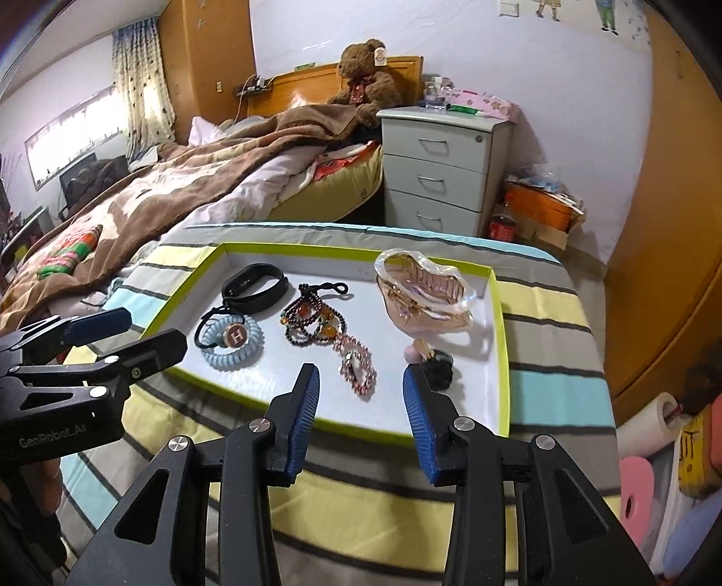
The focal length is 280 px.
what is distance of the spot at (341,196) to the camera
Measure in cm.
Somewhere near 88.5 centimetres.
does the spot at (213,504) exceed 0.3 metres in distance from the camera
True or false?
False.
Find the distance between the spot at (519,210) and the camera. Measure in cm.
90.7 centimetres, roughly.
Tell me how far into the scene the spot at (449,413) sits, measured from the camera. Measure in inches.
Roughly 3.3 inches.
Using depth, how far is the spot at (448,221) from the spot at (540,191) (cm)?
Best guess: 43.0 centimetres.
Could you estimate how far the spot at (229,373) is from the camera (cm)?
Depth: 19.4 centimetres.
